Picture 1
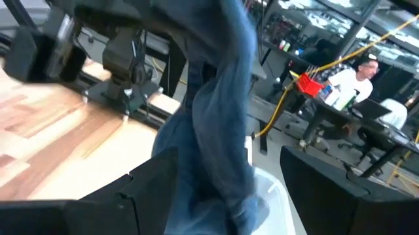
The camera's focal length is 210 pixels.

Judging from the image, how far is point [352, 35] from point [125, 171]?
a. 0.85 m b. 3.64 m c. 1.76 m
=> b. 3.64 m
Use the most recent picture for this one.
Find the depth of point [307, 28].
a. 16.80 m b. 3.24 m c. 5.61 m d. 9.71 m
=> b. 3.24 m
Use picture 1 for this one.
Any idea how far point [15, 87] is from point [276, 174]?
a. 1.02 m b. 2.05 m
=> b. 2.05 m
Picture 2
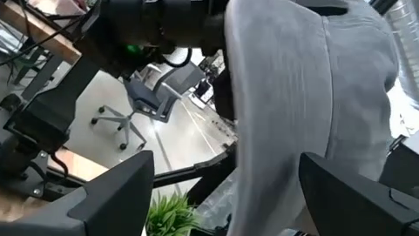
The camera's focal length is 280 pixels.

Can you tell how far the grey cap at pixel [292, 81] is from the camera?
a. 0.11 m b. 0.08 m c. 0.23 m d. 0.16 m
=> a. 0.11 m
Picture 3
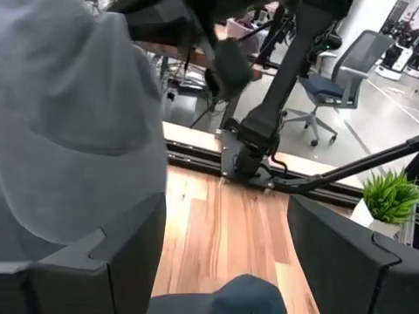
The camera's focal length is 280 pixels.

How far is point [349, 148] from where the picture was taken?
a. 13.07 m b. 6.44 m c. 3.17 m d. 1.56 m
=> c. 3.17 m
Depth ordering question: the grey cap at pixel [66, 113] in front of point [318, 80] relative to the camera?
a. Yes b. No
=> a. Yes
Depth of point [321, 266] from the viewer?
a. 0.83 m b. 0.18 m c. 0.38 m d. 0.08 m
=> d. 0.08 m
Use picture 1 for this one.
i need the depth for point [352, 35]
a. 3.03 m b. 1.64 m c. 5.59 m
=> a. 3.03 m
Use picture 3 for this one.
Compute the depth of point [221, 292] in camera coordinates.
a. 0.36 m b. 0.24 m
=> a. 0.36 m
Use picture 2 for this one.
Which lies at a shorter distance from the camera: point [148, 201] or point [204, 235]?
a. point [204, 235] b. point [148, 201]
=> b. point [148, 201]
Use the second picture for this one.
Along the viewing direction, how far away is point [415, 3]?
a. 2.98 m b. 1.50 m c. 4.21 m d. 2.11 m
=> a. 2.98 m
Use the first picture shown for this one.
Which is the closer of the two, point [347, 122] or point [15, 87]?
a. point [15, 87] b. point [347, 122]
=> a. point [15, 87]
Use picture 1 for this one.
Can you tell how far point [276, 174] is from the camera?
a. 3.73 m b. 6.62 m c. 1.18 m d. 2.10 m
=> d. 2.10 m
